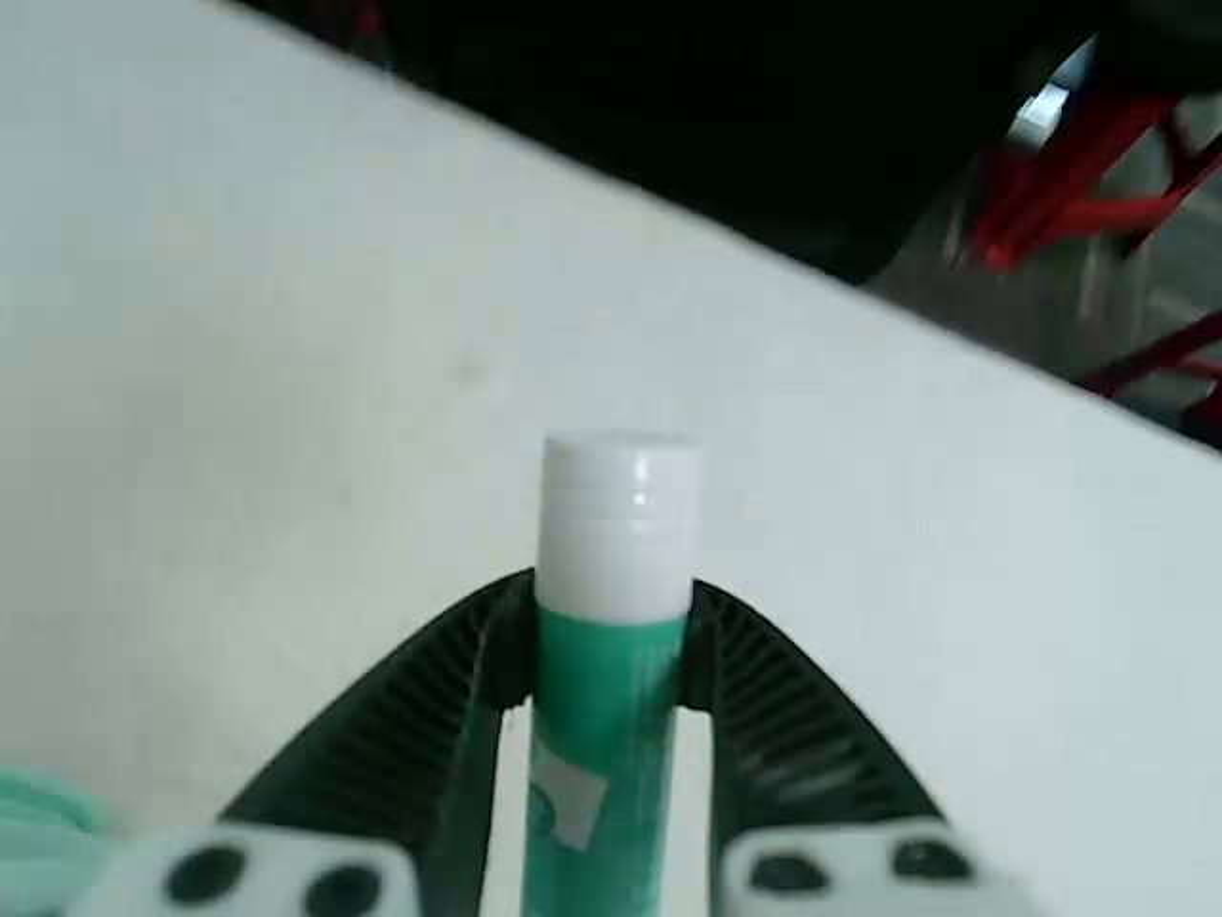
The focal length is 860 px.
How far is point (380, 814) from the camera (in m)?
0.086
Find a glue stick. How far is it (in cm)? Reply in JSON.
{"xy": [617, 516], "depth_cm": 11.9}
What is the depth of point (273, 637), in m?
0.298
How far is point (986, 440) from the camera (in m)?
0.386
